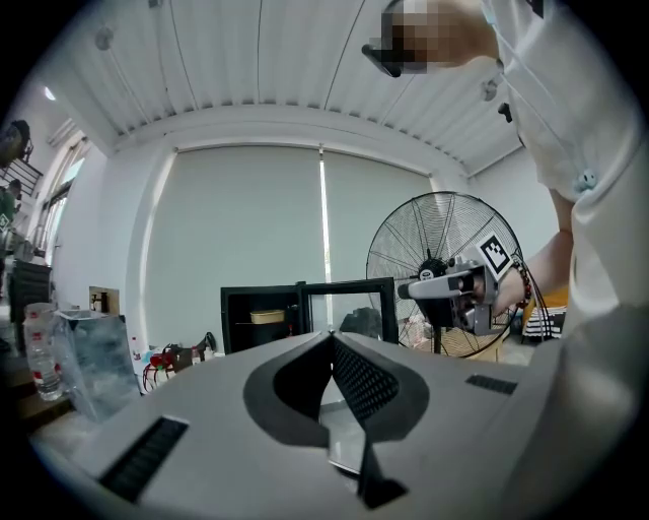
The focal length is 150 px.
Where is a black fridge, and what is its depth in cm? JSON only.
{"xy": [238, 323], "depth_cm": 62.6}
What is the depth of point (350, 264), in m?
1.387
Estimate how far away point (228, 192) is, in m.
1.208
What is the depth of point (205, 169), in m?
1.175
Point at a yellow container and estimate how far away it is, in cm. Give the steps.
Position in the image: (267, 317)
Opposite edges: (250, 318), (284, 315)
Apparent span = sqrt((284 - 250)**2 + (318 - 315)**2) = 34 px
Actual span ~ 15.6 cm
Distance from the camera = focal length * actual span / apparent span = 150 * 15.6 / 34 = 68.8 cm
